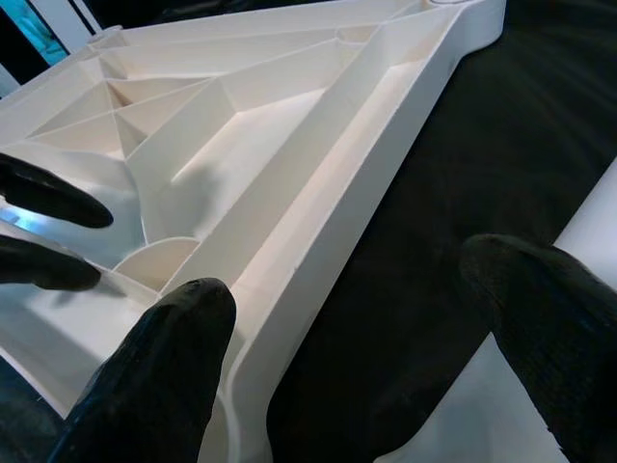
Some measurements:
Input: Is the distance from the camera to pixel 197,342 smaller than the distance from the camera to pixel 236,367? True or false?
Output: true
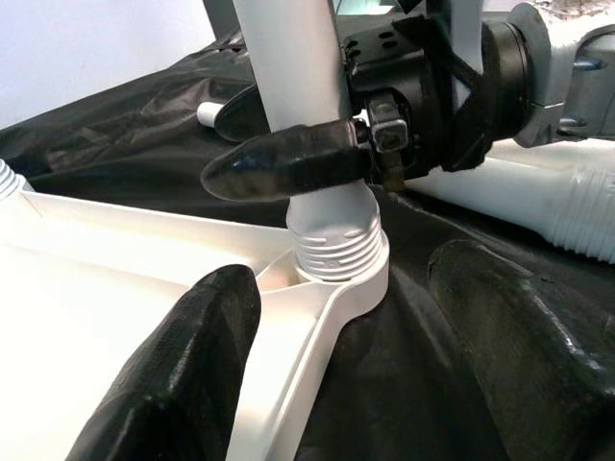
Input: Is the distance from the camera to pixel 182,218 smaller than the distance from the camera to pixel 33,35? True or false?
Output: true
